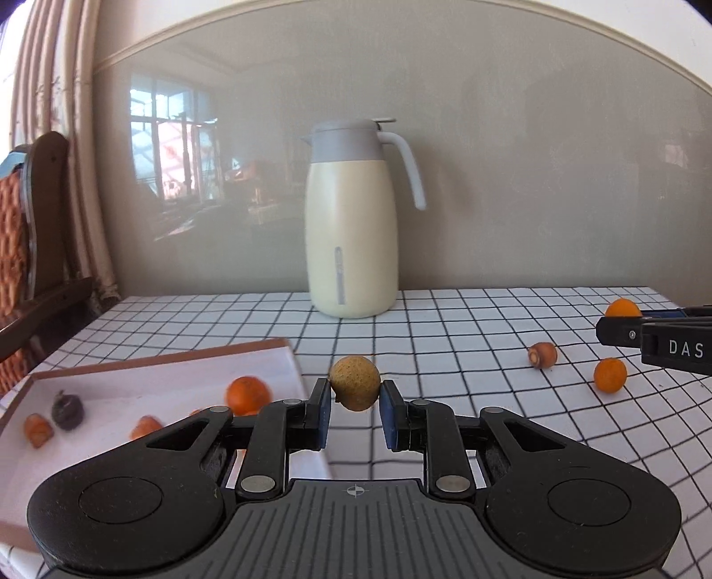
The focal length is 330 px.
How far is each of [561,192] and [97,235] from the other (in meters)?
0.956

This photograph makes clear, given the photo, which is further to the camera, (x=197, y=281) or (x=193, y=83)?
(x=197, y=281)

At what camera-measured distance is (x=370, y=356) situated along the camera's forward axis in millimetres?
385

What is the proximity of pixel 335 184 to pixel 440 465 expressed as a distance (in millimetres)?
397

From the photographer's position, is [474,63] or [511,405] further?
[474,63]

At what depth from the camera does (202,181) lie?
0.550 meters

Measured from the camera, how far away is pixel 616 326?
0.160 m

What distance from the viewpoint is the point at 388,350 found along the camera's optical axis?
39.5 centimetres

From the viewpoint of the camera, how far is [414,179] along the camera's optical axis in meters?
0.415

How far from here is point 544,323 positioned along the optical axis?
429mm

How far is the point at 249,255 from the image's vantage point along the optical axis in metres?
0.600

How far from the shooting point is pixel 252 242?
1.937ft

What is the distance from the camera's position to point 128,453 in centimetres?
6.1

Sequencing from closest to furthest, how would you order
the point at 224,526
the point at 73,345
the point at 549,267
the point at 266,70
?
the point at 224,526
the point at 73,345
the point at 266,70
the point at 549,267

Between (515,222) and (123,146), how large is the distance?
0.806 m

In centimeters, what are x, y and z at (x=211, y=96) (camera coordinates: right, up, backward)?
(-26.8, 39.2, -48.4)

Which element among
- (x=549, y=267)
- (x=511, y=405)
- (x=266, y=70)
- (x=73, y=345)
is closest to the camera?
(x=511, y=405)

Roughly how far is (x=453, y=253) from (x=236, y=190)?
410 mm

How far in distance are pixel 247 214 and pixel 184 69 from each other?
34.1 centimetres

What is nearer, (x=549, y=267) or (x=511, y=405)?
(x=511, y=405)

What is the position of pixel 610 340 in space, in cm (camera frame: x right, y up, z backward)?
(16.2, -2.0, -16.6)

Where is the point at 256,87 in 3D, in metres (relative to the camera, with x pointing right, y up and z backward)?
(-0.174, 0.392, -0.477)

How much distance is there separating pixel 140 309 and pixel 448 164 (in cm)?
61.8
